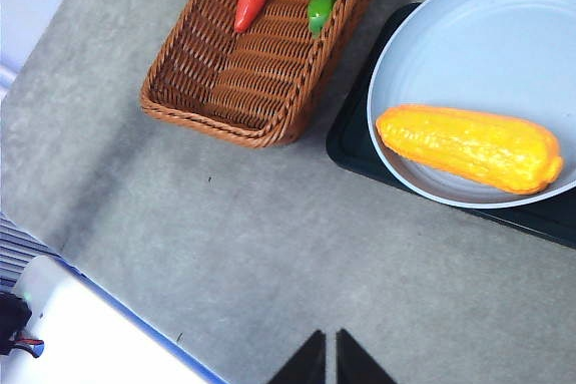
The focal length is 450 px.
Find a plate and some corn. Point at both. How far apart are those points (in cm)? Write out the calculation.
Plate: pixel (521, 55), depth ≈ 34.8 cm
Corn: pixel (470, 147), depth ≈ 30.1 cm
Offset in the image plane ≈ 9.6 cm
Depth offset = 34.8 − 30.1 = 4.7 cm
Straight-line distance = √(offset in the image plane² + depth offset²) = √(9.6² + 4.7²) = 10.7 cm
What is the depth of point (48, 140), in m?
0.615
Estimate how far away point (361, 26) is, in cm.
43.7
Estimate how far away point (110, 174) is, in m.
0.532
